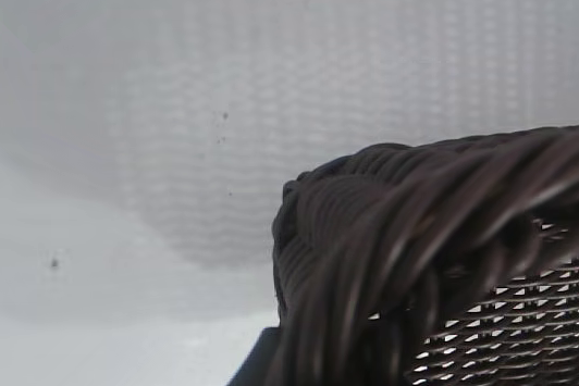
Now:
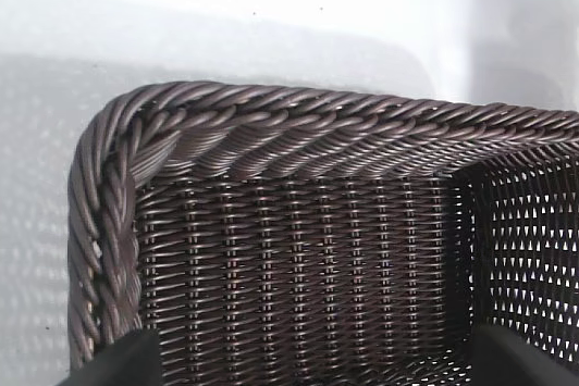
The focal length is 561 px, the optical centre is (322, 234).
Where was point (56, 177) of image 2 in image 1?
[338, 113]
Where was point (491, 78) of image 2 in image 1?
out of view
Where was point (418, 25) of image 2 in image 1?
out of view
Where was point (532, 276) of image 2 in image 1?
out of view
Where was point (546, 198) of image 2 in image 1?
out of view
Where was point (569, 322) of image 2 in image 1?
out of view
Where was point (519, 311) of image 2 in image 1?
out of view
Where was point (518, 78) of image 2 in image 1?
out of view
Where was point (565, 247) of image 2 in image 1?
out of view
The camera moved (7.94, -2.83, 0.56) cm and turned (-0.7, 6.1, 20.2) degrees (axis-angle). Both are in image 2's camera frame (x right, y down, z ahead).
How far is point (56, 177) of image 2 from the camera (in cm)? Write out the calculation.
Match in image 1: (338, 113)
Lens distortion: small
With the camera's turn undone = (338, 113) rotated by (0.7, -6.1, -20.2) degrees = (235, 118)
Shift in x = 235 - 56 = 179 px
Pixels from centre = 235 - 322 = -87 px
Depth = (focal length * move right - pixels from centre * move ahead) / shift = (561 * 7.94 - (-87) * 0.56) / 179 = (4454.34 - (-48.72)) / 179 = 4503.06 / 179 = 25.2 cm
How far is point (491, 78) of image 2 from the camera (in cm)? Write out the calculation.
Match in image 1: out of view, so can't triangulate
Depth ≈ 38.3 cm
